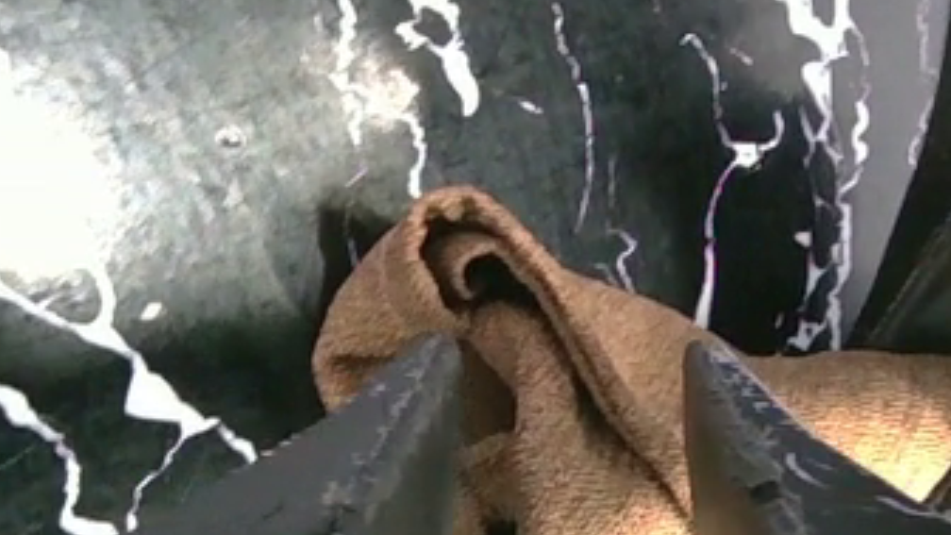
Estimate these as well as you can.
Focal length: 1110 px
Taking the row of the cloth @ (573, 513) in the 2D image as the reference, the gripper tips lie above it.
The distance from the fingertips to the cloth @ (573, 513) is 21 mm.
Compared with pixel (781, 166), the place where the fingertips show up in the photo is lower.
